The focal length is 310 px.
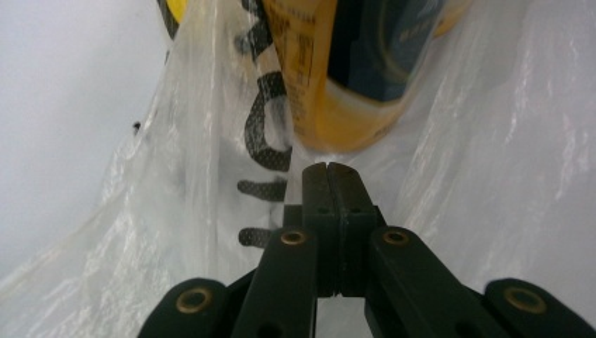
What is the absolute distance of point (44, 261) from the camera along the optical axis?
112 millimetres

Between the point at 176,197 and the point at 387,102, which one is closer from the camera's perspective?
the point at 387,102

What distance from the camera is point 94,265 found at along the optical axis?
11.2 centimetres

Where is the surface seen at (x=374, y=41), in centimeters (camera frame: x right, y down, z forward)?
(1.7, -2.9, 6.9)

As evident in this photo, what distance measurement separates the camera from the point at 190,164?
118mm

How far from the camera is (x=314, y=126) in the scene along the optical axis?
87mm

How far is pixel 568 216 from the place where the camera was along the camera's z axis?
0.125 meters

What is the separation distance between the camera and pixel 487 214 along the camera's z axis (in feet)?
0.362

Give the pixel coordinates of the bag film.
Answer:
(212, 175)

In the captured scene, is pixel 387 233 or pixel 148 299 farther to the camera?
pixel 148 299

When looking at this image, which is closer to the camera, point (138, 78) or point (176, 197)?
point (176, 197)

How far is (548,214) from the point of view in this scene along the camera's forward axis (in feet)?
0.414

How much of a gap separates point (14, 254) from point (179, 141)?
0.079 metres

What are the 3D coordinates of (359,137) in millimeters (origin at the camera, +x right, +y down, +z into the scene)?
(18, -9, 91)

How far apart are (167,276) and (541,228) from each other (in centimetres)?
15.0

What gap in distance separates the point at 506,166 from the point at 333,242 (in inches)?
3.41

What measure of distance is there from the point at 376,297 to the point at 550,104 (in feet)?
0.435

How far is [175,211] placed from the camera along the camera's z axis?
118mm
